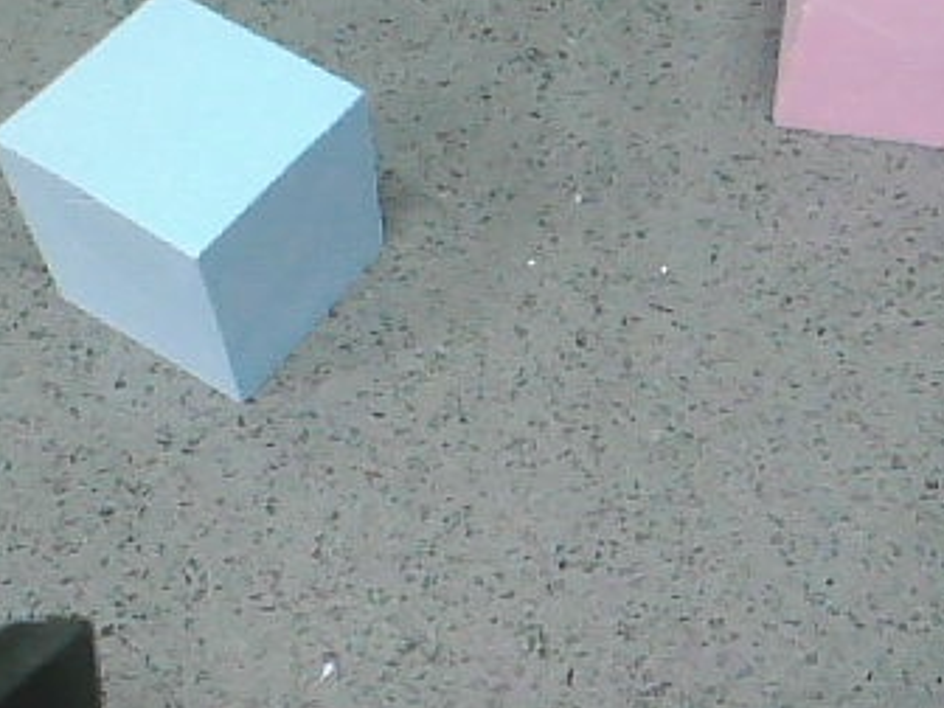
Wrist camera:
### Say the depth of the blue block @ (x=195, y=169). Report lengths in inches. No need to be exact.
roughly 12 in

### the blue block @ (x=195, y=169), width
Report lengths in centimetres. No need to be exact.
roughly 8 cm

